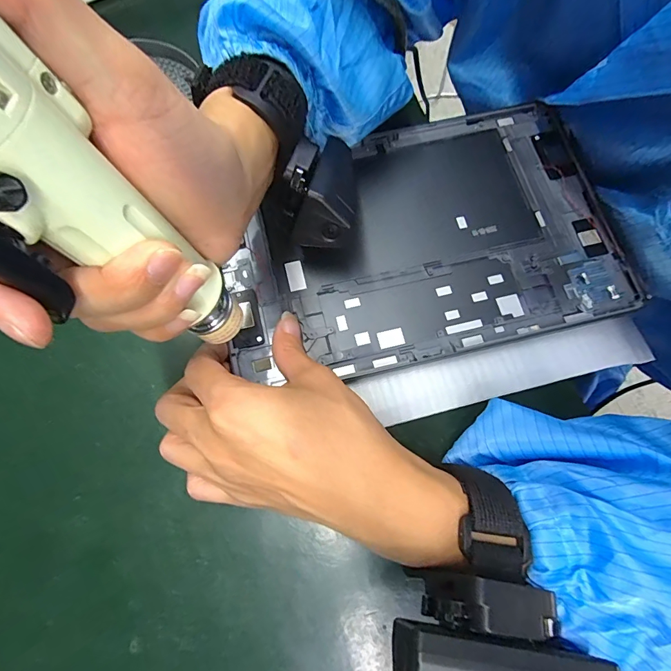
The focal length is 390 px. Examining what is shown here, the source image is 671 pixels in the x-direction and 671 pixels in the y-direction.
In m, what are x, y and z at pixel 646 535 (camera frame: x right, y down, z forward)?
(0.113, 0.073, 0.139)

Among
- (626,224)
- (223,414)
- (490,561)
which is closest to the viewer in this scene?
(490,561)

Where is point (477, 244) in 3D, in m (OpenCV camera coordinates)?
(0.094, -0.059, 0.262)

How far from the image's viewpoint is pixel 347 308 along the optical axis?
24.8 cm

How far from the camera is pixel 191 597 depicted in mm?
200

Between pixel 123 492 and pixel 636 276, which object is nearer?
pixel 123 492

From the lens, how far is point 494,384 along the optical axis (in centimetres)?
23.3

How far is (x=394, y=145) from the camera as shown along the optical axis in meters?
0.286

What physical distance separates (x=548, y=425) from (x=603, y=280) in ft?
0.418

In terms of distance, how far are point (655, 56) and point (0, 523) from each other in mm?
395

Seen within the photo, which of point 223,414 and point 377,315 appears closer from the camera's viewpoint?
point 223,414

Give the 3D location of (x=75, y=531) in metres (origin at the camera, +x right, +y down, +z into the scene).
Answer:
(-0.142, 0.107, 0.210)

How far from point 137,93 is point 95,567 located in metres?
0.224

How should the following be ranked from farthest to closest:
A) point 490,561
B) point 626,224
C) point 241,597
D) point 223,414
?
point 626,224
point 241,597
point 223,414
point 490,561

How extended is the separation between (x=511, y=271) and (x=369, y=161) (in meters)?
0.125

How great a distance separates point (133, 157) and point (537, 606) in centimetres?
20.1

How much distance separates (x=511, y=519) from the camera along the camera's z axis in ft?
0.491

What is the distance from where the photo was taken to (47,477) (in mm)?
219

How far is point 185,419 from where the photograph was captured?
18.9cm

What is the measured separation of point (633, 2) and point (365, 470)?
9.78 inches

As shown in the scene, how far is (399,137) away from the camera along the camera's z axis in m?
0.285

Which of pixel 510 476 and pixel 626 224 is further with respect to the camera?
pixel 626 224

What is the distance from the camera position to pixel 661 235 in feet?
0.692
